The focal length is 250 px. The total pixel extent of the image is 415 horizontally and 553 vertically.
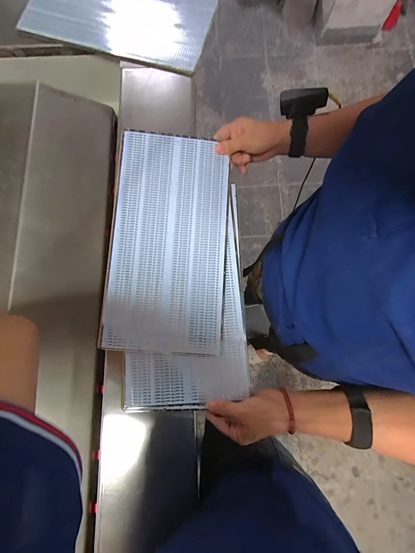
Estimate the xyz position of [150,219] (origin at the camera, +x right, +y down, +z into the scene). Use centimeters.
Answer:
(-9.8, -9.5, 43.1)

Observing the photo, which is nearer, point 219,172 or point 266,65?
point 219,172

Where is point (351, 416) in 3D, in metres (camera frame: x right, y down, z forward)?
(0.180, 0.177, 0.316)

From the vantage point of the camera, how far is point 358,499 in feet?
3.675

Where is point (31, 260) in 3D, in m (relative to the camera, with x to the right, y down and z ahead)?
(-0.316, -0.028, 0.438)

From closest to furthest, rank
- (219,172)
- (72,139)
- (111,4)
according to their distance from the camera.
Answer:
(219,172) → (72,139) → (111,4)

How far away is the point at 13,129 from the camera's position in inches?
18.22

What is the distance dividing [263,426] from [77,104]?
2.305 ft

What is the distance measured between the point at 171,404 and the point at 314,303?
25.3 centimetres

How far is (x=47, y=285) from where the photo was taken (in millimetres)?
453

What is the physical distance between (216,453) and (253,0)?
8.047 feet

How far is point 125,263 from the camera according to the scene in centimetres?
41.2

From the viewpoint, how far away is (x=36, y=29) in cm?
56.8

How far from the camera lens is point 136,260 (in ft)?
1.364

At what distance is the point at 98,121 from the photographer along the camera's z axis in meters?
0.545

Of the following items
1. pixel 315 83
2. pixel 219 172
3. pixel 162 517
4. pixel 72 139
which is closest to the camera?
pixel 162 517

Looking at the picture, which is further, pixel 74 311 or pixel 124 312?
pixel 74 311

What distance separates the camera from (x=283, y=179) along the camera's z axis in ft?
4.817

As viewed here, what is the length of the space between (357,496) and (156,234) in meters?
1.485

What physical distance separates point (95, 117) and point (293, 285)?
53.9 centimetres

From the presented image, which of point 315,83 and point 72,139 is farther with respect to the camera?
point 315,83

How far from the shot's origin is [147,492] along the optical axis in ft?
1.169

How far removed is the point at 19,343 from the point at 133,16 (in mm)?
861
